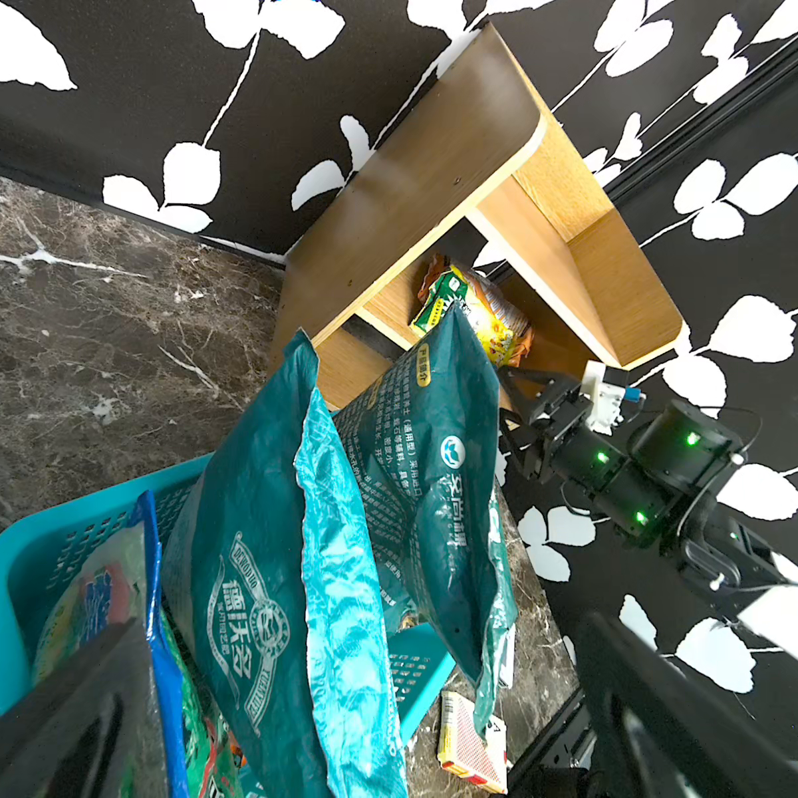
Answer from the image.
Question: Which way should I jog the tool to line it up with the bag at column 418, row 425, left or right?
Answer: right

Question: The bag at column 418, row 425: still ahead of the fingertips after they advance 50 mm in the direction they face? Answer yes or no.
Answer: yes

